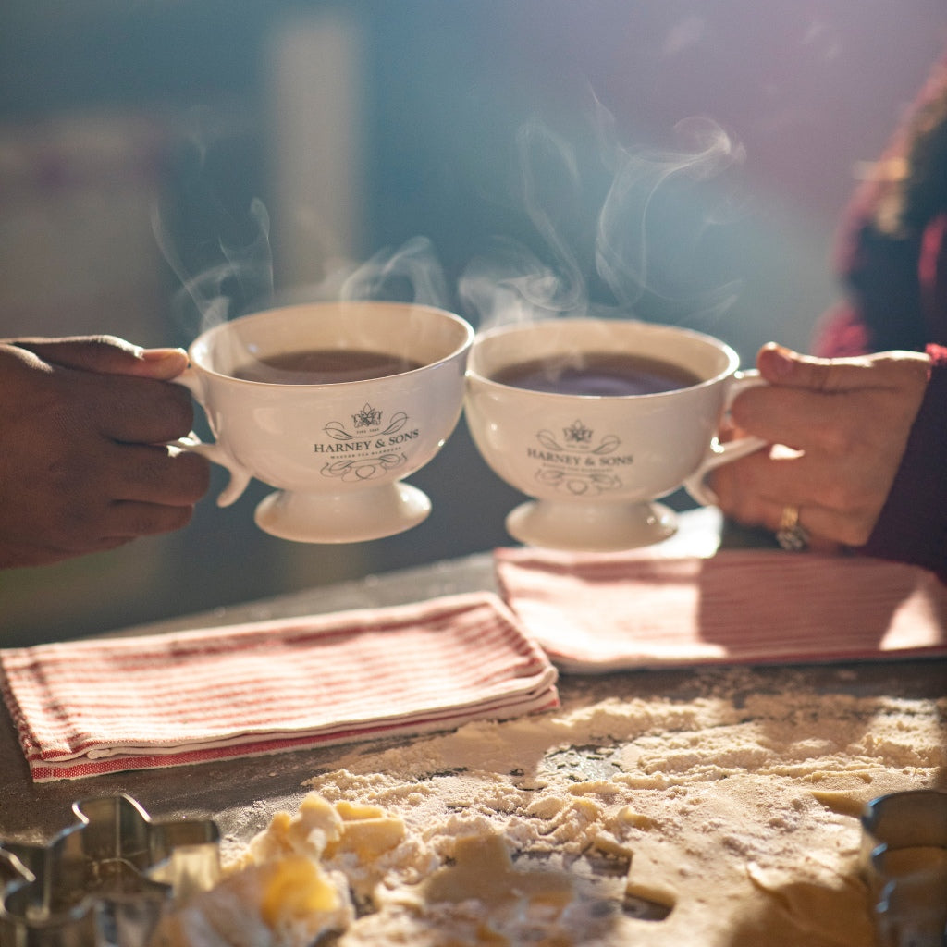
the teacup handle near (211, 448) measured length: 2.1 inches
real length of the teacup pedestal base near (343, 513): 2.7 inches
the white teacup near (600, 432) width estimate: 4.4 inches
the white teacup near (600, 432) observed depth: 23.4 inches
